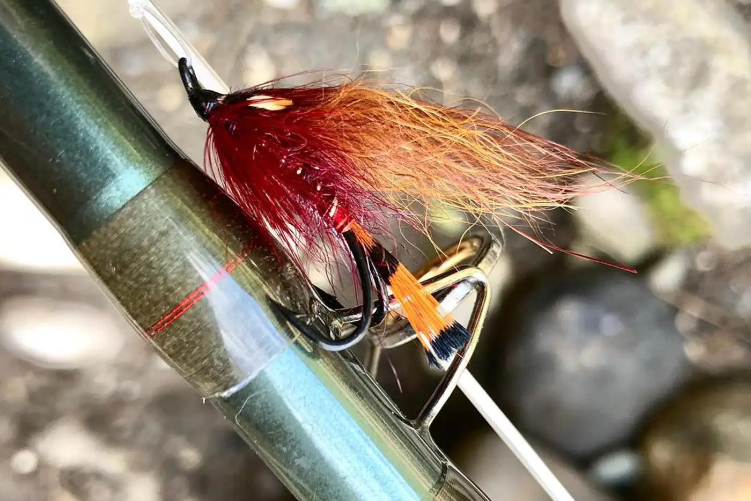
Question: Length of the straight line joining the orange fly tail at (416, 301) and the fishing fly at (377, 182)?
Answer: approx. 1.0 cm

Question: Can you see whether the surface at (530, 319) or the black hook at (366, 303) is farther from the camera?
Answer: the surface at (530, 319)

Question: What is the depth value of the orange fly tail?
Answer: approx. 6.2 cm

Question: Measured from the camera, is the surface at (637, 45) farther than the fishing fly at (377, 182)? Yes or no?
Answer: yes

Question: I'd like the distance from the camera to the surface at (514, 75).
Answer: approx. 9.1 cm

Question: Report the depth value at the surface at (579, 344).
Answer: approx. 8.7 cm

